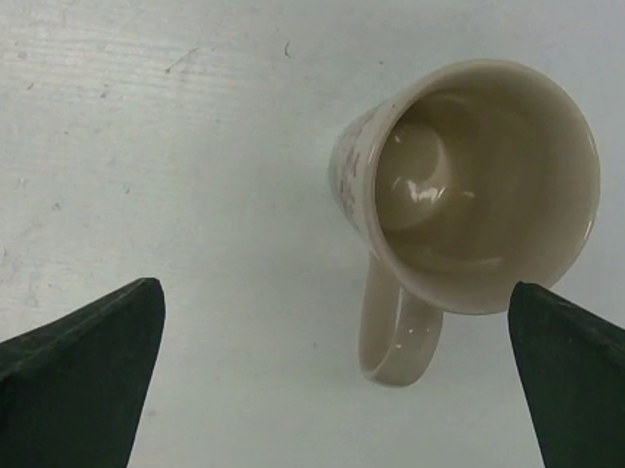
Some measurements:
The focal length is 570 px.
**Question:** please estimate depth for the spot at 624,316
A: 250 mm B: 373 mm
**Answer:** B: 373 mm

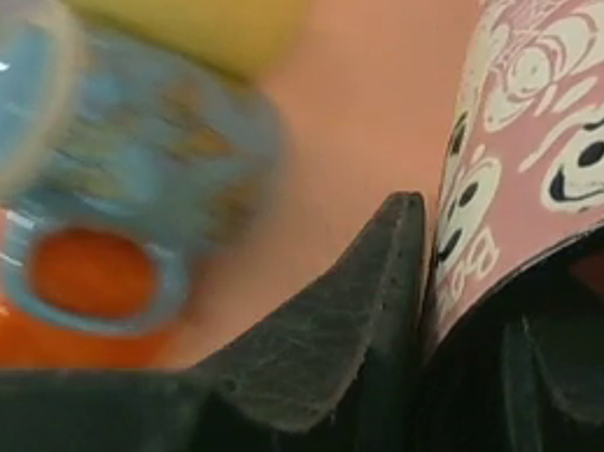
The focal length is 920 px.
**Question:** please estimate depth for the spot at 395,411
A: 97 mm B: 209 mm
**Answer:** A: 97 mm

